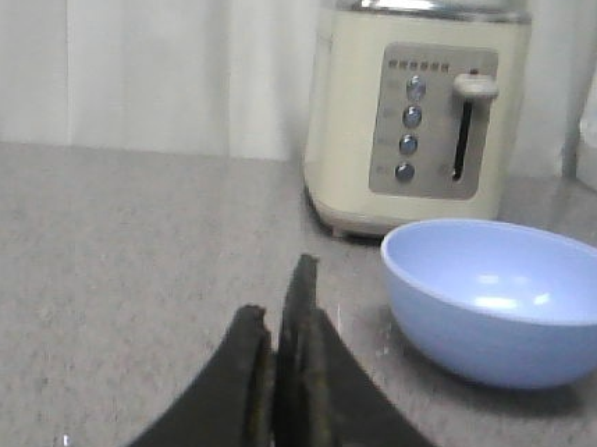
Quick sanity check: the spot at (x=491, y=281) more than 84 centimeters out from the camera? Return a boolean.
False
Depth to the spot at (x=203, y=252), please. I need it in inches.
The camera sees the spot at (x=203, y=252) at a depth of 19.7 inches.
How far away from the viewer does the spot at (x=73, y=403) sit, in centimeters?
Seen from the camera, the spot at (x=73, y=403) lies at a depth of 31.7 centimeters.
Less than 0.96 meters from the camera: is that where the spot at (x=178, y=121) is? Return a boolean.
True
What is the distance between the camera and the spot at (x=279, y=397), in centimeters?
The distance between the lens and the spot at (x=279, y=397) is 11.1 centimeters.
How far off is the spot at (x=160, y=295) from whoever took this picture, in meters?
The spot at (x=160, y=295) sits 0.428 meters from the camera.
